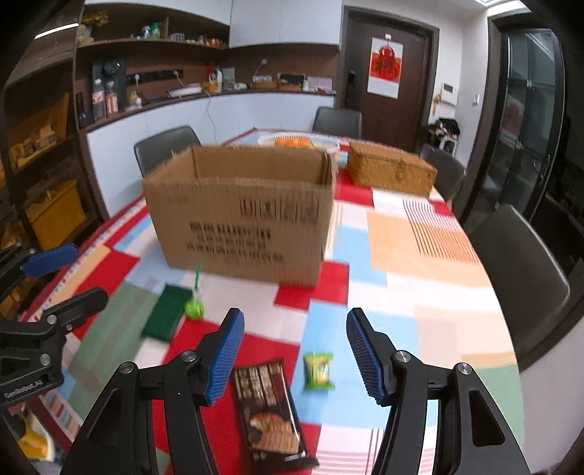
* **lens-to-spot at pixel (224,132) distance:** 1.68 m
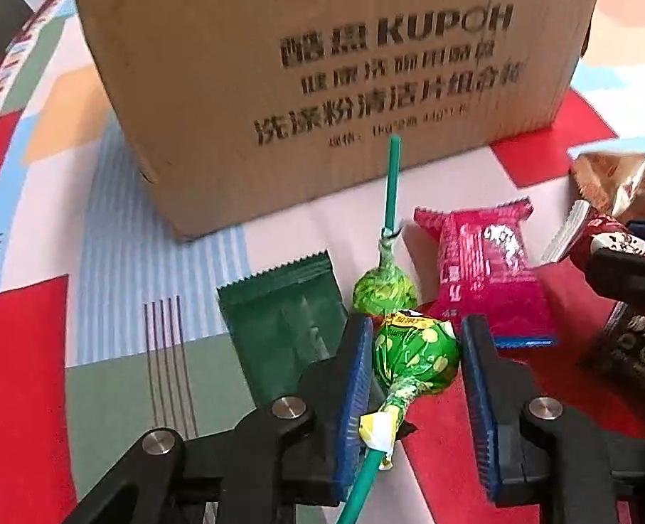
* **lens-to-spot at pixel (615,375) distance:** 0.15 m
